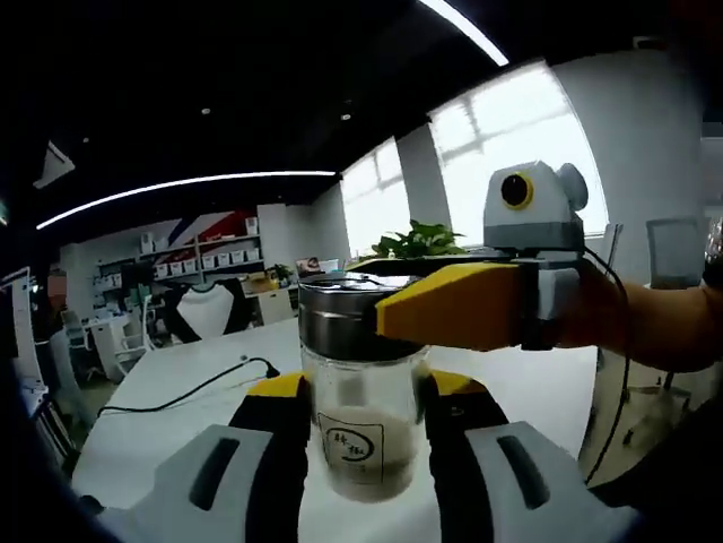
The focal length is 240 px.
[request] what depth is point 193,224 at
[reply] Approximately 162.6 in.
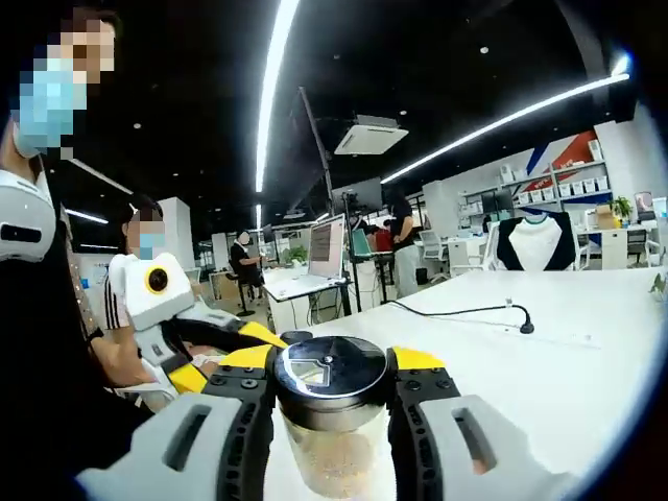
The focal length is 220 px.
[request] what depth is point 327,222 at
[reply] Approximately 37.3 in.
